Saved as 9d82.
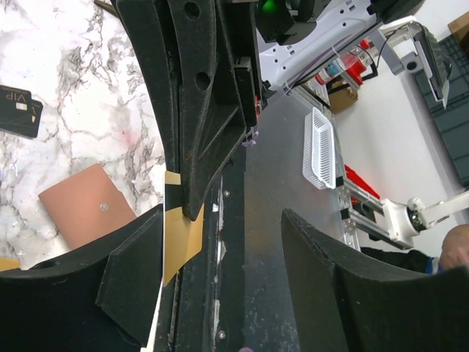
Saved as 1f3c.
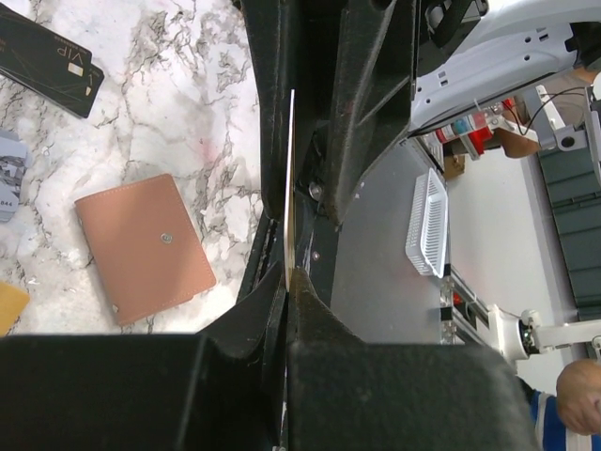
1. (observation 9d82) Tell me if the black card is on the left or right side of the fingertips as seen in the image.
left
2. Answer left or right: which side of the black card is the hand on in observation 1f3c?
right
